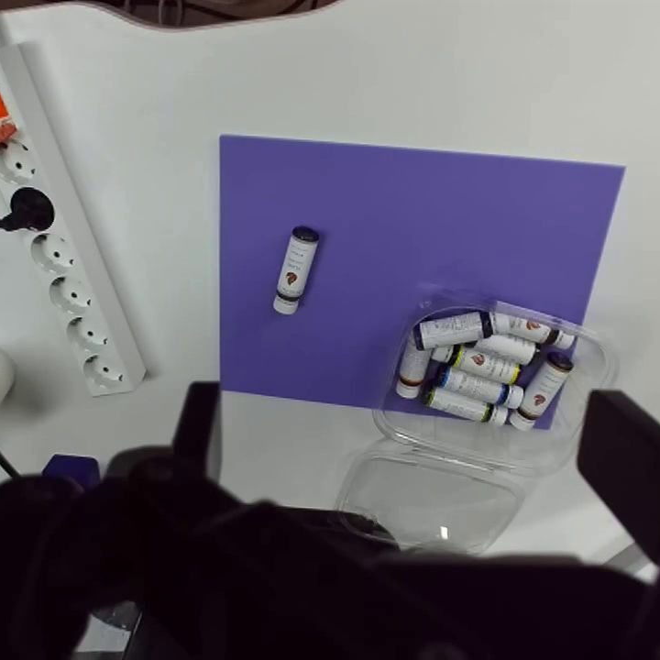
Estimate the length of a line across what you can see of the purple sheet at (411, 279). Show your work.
Actual span ≈ 32.7 cm
Edge pixels: (220, 265), (590, 293)
Span in pixels = √((590 - 220)² + (293 - 265)²) = 371 px
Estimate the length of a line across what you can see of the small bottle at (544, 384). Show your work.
Actual span ≈ 8.2 cm
Edge pixels: (517, 427), (564, 355)
Span in pixels = √((564 - 517)² + (427 - 355)²) = 86 px
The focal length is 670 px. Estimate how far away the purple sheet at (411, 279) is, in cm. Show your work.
Depth = focal length × actual span / span in pixels = 670 × 32.7 / 371 = 59.1 cm
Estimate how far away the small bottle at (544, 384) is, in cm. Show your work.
Depth = focal length × actual span / span in pixels = 670 × 8.2 / 86 = 63.9 cm
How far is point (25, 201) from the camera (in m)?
0.567
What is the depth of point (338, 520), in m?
0.734
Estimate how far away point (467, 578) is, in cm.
9.3
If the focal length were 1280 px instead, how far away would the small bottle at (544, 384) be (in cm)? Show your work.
Depth = focal length × actual span / span in pixels = 1280 × 8.2 / 86 = 122.0 cm
